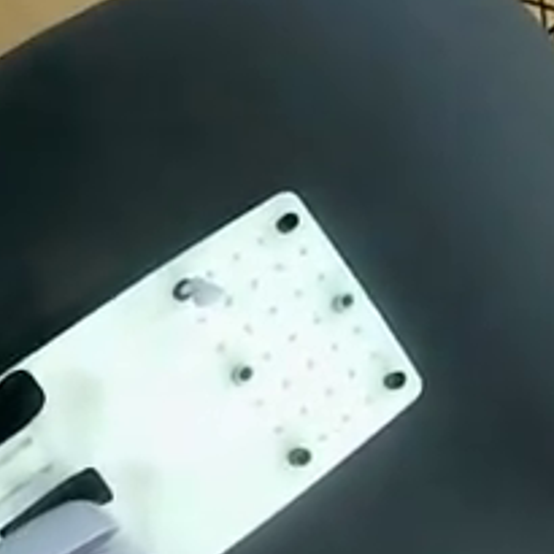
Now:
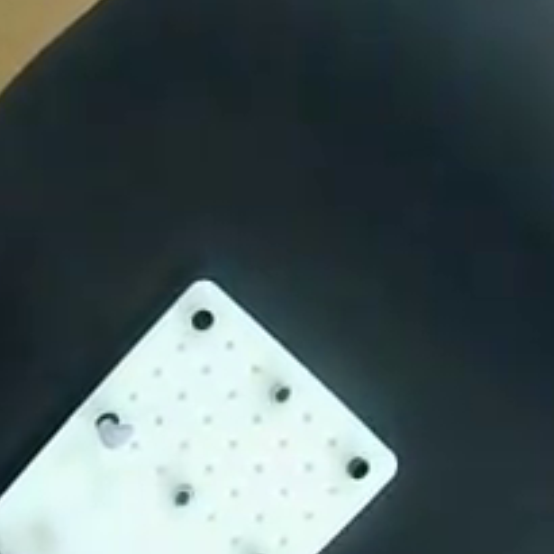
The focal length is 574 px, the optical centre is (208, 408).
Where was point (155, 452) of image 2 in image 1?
[219, 329]
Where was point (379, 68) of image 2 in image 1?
[441, 85]
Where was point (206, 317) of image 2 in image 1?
[291, 220]
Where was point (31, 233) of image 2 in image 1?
[132, 110]
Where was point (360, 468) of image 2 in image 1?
[398, 380]
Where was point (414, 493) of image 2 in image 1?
[430, 420]
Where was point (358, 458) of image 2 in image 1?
[396, 371]
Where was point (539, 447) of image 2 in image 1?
[523, 403]
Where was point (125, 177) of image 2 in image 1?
[231, 93]
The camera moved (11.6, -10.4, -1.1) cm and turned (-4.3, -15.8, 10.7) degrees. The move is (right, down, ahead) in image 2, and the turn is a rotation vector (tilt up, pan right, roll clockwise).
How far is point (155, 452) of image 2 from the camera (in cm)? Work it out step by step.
Match in image 1: (219, 329)
Lens distortion: small
Corrected for the turn = (219, 329) rotated by (4.3, 15.8, -10.7) degrees = (362, 264)
Shift in x = 362 − 155 = 207 px
Pixels from centre = 362 − 208 = 154 px
Depth = (focal length × move right − pixels from centre × move ahead) ÷ shift = (574 × 11.6 − 154 × (-1.1)) ÷ 207 = (6658.4 − (-169.4)) ÷ 207 = 6827.8 ÷ 207 = 33.0 cm
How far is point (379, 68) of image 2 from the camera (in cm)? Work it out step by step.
Match in image 1: (441, 85)
Lens distortion: too large to triangulate
Depth ≈ 31.0 cm
